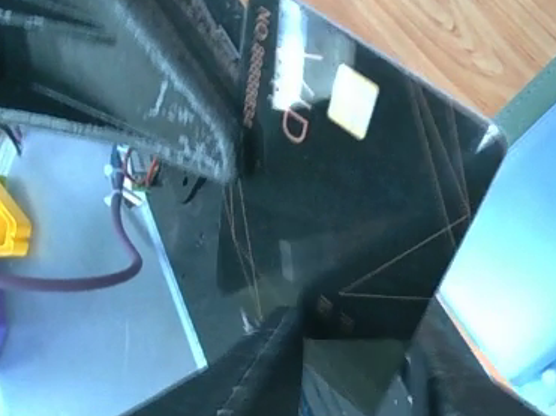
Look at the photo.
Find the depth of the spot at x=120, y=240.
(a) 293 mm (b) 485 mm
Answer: b
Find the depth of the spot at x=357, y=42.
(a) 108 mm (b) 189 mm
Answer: a
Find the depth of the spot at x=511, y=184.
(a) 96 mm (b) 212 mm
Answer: b
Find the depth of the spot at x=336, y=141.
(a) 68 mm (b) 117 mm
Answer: b
